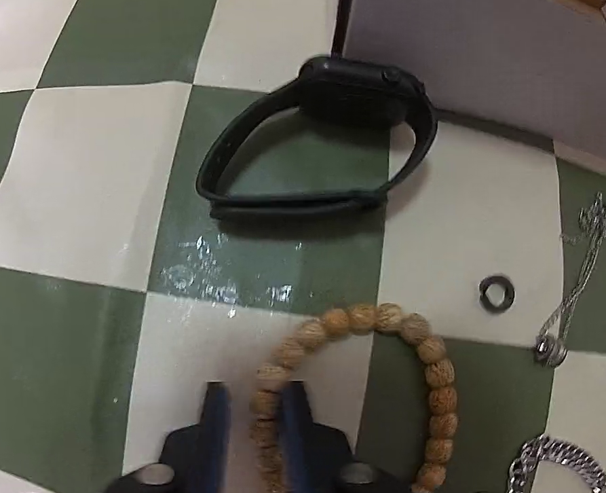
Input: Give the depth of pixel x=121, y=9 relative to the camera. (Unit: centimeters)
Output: approx. 15.9 centimeters
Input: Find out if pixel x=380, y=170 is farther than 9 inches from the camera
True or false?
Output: false
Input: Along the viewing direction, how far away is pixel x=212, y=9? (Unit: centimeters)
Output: approx. 16.0 centimeters
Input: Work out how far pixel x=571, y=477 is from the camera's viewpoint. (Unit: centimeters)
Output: approx. 12.5 centimeters
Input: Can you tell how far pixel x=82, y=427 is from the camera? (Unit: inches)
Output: approx. 4.7 inches
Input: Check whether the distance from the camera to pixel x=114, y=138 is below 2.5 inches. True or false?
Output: false
